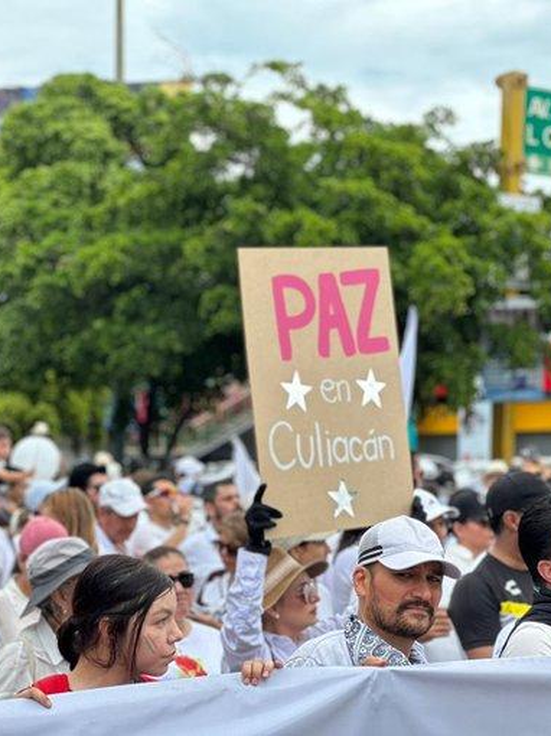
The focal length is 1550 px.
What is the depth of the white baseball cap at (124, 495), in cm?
921.1
